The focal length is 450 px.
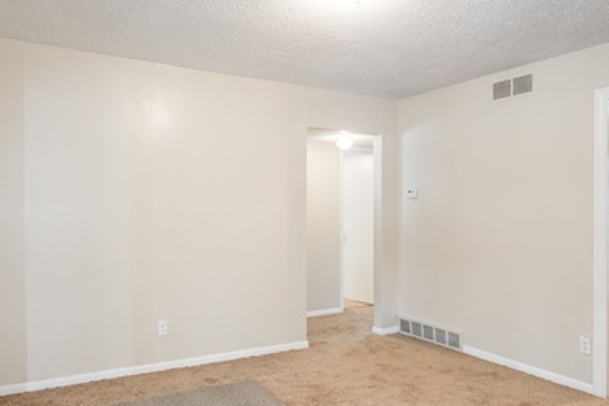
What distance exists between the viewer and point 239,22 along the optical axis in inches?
116

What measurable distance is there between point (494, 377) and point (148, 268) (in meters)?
2.92

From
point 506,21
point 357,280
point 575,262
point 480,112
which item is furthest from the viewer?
point 357,280

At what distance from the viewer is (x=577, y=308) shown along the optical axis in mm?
3613

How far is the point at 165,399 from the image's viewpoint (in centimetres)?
298

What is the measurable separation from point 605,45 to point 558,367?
2407 millimetres

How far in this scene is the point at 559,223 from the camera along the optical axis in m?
3.75

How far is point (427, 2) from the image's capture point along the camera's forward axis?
276cm

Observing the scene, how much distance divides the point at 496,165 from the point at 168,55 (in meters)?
2.93

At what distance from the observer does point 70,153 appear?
3.26m

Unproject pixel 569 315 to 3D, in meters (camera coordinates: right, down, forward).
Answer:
(2.01, 0.88, 3.65)

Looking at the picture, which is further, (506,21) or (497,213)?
(497,213)

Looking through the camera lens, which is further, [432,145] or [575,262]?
[432,145]

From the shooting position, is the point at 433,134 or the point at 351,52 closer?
the point at 351,52

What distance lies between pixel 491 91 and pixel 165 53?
2.81 m

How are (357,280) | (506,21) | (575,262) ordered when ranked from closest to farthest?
1. (506,21)
2. (575,262)
3. (357,280)

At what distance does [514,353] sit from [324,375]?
1.66 m

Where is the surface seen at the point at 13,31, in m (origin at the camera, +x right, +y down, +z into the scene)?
(-1.98, -1.16, 2.96)

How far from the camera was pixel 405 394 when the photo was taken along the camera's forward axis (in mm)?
3249

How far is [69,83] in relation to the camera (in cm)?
328

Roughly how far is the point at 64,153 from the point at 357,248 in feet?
15.7

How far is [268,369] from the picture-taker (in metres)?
3.70

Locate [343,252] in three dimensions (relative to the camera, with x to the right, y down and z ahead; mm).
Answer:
(504, 704, 6278)
